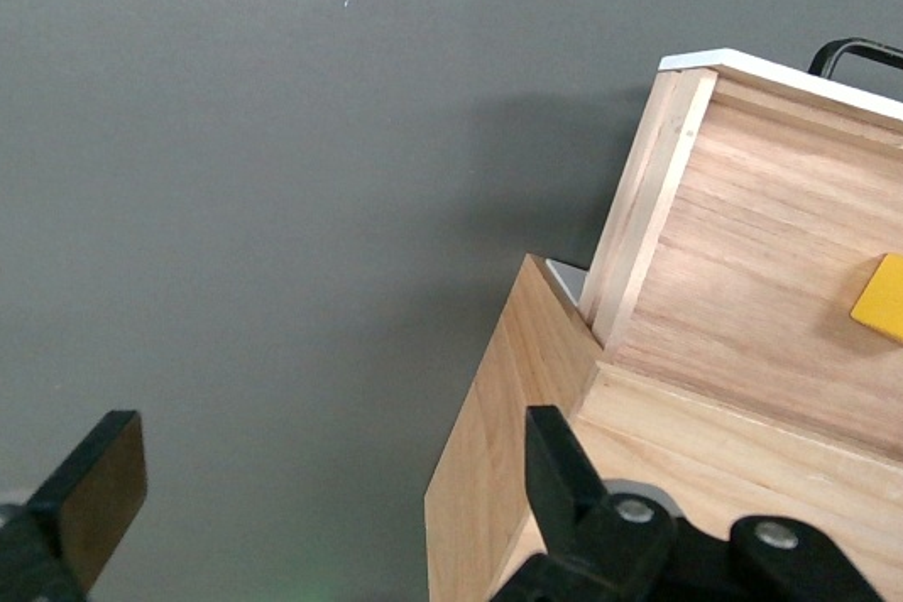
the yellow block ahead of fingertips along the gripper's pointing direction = 251 millimetres
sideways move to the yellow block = 335 millimetres right
